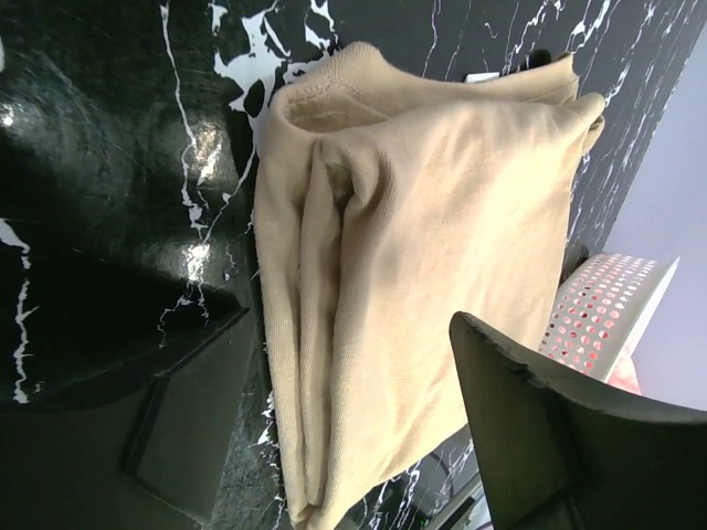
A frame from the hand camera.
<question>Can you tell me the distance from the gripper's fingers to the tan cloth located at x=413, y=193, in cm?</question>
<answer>5.0</answer>
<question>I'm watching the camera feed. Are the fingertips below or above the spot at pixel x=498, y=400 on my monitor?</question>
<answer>above</answer>
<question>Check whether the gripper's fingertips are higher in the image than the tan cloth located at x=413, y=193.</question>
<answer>no</answer>
